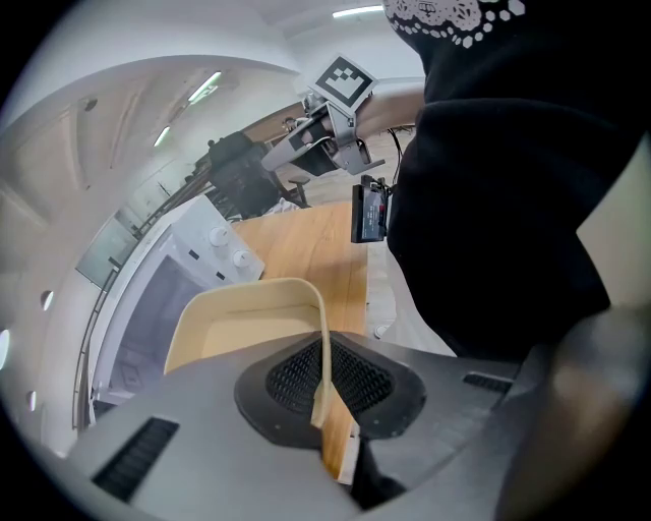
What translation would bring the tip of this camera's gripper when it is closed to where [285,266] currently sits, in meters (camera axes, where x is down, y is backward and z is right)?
(-0.032, -0.297, -0.114)

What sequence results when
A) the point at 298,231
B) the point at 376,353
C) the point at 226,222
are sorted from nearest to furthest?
the point at 376,353
the point at 226,222
the point at 298,231

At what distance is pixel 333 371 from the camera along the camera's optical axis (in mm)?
93

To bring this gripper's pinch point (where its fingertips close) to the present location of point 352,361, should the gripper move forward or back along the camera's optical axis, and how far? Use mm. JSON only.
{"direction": "back", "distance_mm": 33}

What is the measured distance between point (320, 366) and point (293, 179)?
119.5 cm

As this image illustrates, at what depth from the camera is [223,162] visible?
0.895 meters

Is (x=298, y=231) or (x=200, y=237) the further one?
(x=298, y=231)

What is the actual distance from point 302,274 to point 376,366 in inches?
12.62

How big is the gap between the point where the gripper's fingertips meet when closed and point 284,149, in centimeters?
22.1

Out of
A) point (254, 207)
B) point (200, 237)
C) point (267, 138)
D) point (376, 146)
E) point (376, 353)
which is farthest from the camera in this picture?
point (267, 138)

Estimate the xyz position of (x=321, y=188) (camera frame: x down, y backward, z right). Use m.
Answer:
(-1.058, -2.215, -0.038)

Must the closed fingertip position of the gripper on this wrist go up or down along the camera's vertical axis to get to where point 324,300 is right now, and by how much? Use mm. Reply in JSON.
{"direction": "down", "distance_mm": 36}

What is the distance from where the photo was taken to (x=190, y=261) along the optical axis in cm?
24.6

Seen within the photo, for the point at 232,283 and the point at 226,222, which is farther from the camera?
the point at 232,283

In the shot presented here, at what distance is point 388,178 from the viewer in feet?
6.101

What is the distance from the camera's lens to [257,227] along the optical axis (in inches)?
22.82

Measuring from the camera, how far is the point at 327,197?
2.004m

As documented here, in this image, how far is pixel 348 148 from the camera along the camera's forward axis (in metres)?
0.182

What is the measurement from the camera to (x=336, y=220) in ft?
1.524

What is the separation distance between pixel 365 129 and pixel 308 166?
0.357ft

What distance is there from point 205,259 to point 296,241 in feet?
0.820

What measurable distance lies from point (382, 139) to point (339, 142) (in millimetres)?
4075

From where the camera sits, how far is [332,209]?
0.507m

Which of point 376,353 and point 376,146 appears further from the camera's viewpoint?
point 376,146

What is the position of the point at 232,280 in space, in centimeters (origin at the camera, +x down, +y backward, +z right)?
(5.2, -32.5, -21.5)

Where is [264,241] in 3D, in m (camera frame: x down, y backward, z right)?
(-0.056, -0.505, -0.204)

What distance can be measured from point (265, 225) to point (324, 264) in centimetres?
33.4
